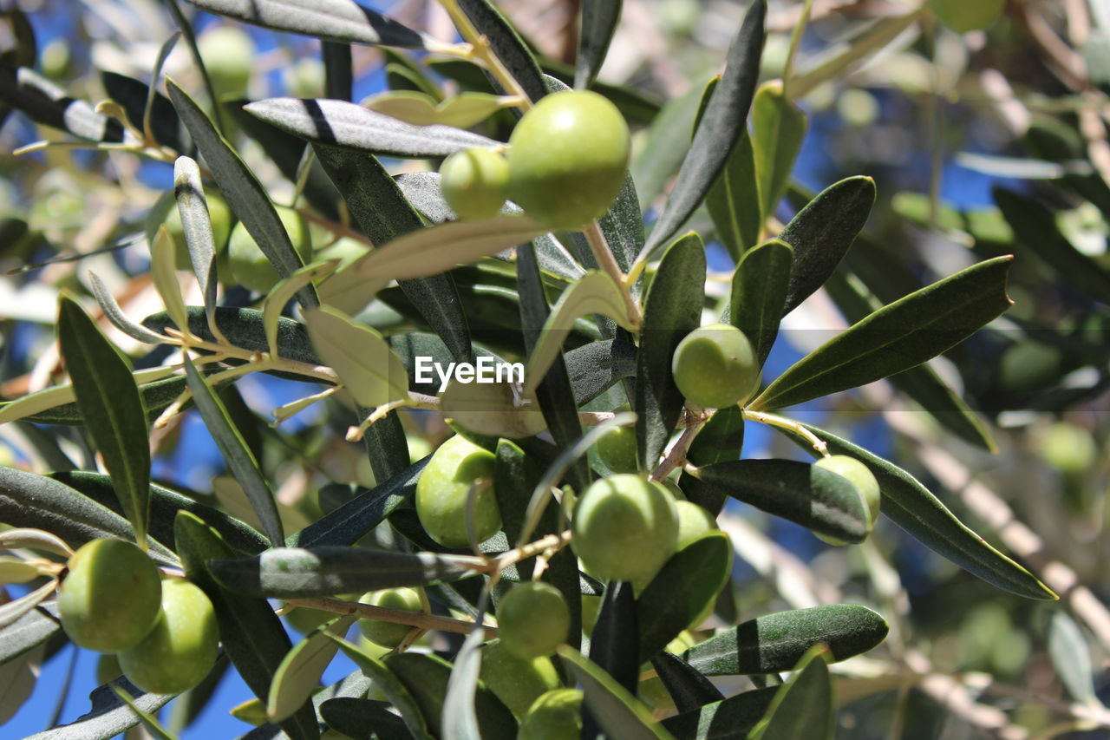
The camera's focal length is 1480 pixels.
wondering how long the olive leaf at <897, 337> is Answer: About 5.0 cm.
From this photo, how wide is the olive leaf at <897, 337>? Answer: Approximately 1.1 cm.
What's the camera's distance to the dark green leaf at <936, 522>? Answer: It's roughly 25.6 cm from the lens.
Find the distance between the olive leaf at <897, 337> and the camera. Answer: About 24.7 cm.
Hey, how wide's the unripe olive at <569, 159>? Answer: 2.0 cm or so.
